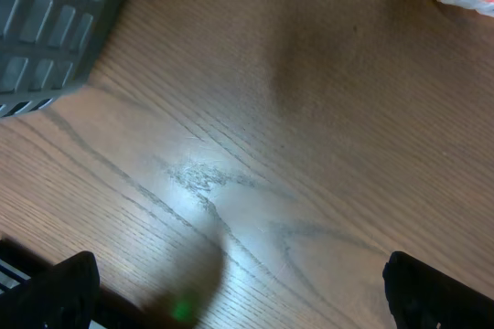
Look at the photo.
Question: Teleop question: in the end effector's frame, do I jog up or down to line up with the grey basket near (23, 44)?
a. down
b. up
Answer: b. up

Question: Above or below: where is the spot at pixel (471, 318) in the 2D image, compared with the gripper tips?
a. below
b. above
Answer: a. below

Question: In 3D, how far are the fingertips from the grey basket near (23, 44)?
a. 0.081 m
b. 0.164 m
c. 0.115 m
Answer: b. 0.164 m

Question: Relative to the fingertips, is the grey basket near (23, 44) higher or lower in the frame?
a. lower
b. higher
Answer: b. higher

